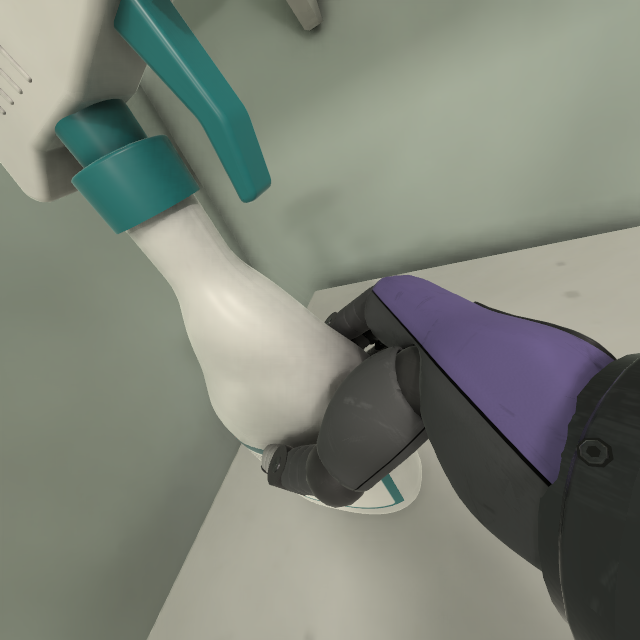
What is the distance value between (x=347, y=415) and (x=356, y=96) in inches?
17.11

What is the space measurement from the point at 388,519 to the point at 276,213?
47.4 centimetres

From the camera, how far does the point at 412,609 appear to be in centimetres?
18.5

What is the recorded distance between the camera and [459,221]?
442 mm

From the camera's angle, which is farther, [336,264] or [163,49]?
[336,264]

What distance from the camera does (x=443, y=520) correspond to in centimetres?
21.3

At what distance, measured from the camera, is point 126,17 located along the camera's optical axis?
0.203 ft

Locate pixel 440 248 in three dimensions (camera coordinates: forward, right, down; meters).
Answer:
(0.478, 0.201, -0.119)

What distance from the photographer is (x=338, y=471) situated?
89 millimetres

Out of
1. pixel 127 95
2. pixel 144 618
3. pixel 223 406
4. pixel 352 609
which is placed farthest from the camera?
pixel 144 618

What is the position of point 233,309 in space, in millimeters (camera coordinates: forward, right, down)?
(109, -33, -4)

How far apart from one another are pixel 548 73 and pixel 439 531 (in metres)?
0.470

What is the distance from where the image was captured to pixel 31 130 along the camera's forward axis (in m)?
0.082

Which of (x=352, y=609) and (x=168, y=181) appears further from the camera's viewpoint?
(x=352, y=609)

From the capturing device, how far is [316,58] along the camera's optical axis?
36.1 cm

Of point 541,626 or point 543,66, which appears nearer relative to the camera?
point 541,626

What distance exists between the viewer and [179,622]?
0.231m

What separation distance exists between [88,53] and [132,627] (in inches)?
20.89

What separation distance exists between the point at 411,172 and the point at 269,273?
333 mm

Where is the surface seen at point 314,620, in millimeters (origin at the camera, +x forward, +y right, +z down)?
(200, -4, 209)

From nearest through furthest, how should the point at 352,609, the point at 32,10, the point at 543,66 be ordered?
the point at 32,10 < the point at 352,609 < the point at 543,66

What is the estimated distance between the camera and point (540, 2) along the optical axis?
28.6 cm

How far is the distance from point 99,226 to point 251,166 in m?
0.390
